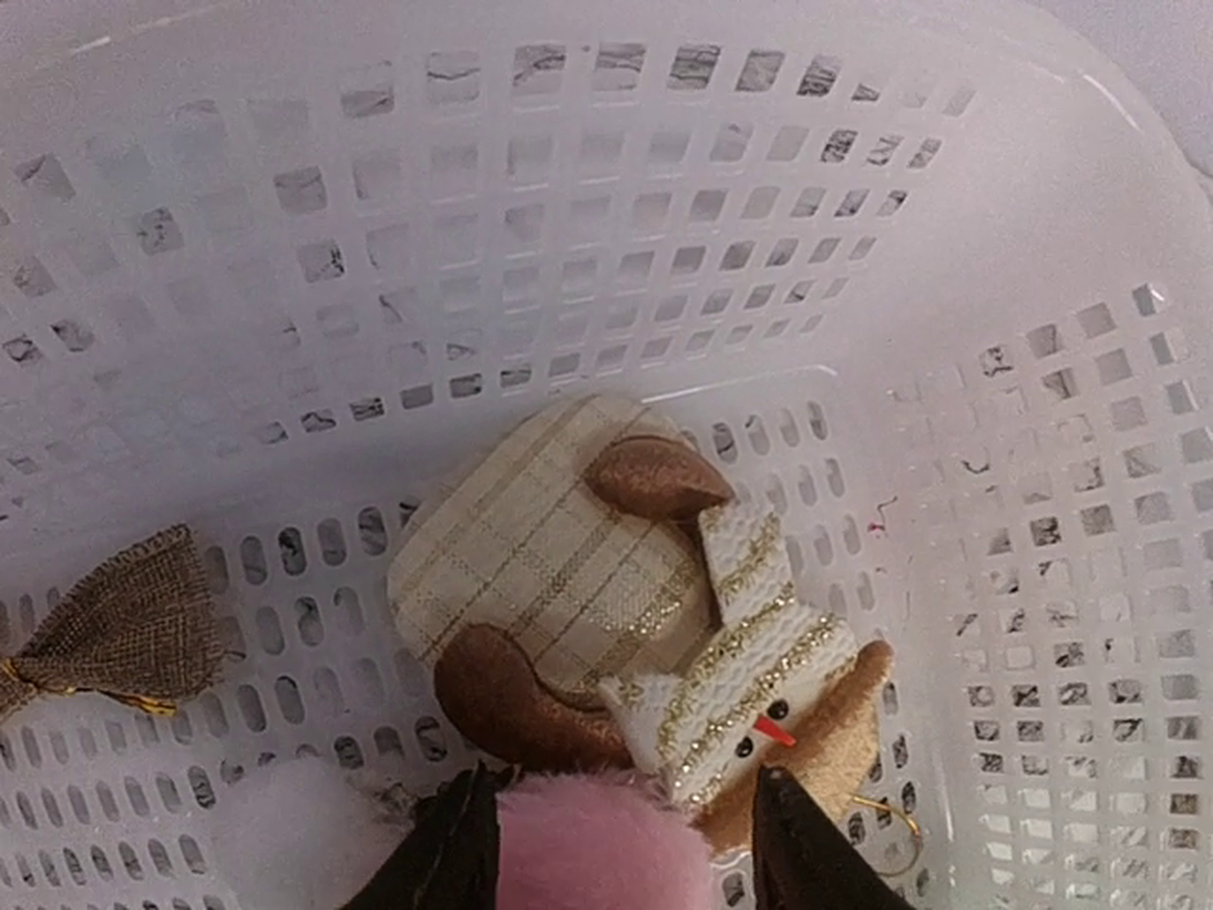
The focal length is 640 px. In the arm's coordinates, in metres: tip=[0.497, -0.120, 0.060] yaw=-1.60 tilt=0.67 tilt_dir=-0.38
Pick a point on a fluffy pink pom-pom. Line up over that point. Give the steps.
Fluffy pink pom-pom: at (588, 842)
Where the gripper would land: (601, 772)
Offset right in the picture ≈ -0.005 m
Offset up in the picture ≈ -0.010 m
Picture right, in the arm's axes = (cos(yaw), sin(yaw)) = (cos(-1.60), sin(-1.60)) = (-0.029, -1.000)
Picture up, in the arm's axes = (-sin(yaw), cos(yaw)) = (1.000, -0.029)
Move = offset right × picture right + offset up × picture up = -0.005 × (-0.029, -1.000) + (-0.010) × (1.000, -0.029) = (-0.010, 0.005) m
Target = tip + move = (0.497, -0.120) + (-0.010, 0.005) = (0.487, -0.115) m
Length of the move = √((-0.010)² + 0.005²) = 0.011 m
Already lined up (within 0.02 m)? 0.011 < 0.02, so yes
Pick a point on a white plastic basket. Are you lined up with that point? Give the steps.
White plastic basket: at (891, 241)
Where the gripper would land: (601, 772)
Offset right in the picture ≈ 0.060 m
Offset up in the picture ≈ 0.105 m
Picture right, in the arm's axes = (cos(yaw), sin(yaw)) = (cos(-1.60), sin(-1.60)) = (-0.029, -1.000)
Picture up, in the arm's axes = (-sin(yaw), cos(yaw)) = (1.000, -0.029)
Move = offset right × picture right + offset up × picture up = 0.060 × (-0.029, -1.000) + 0.105 × (1.000, -0.029) = (0.103, -0.063) m
Target = tip + move = (0.497, -0.120) + (0.103, -0.063) = (0.600, -0.183) m
Length of the move = √(0.103² + (-0.063)²) = 0.121 m
Lined up (within 0.02 m)? 0.121 ≥ 0.02, so no
